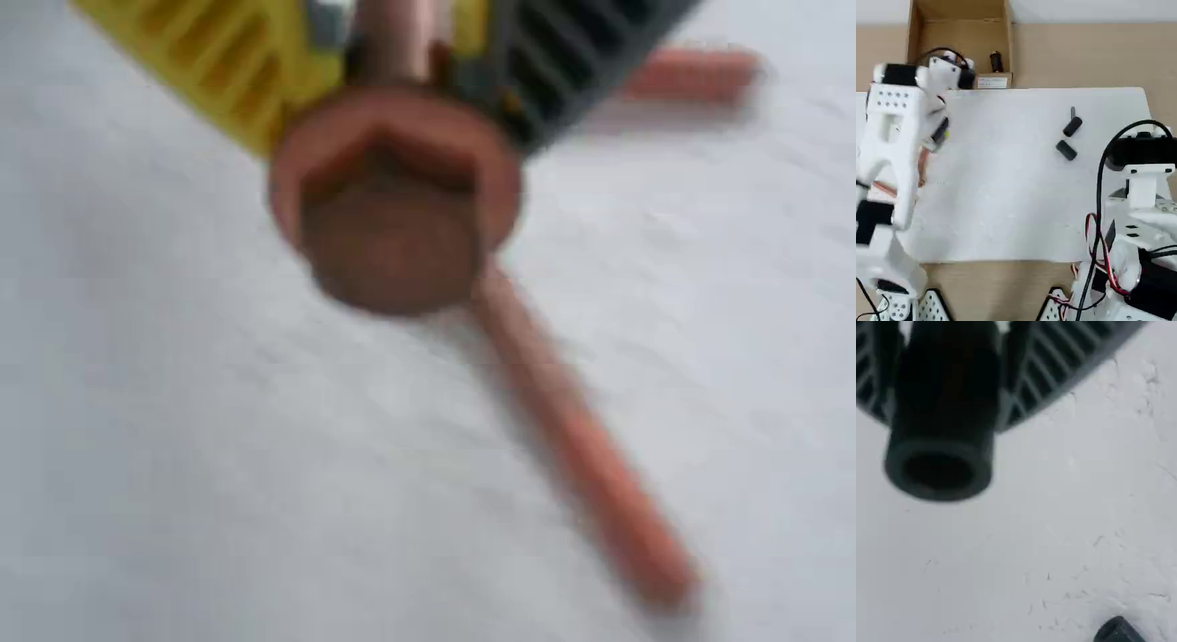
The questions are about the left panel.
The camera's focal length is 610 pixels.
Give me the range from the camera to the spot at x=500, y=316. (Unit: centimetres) 19.8 cm, roughly.
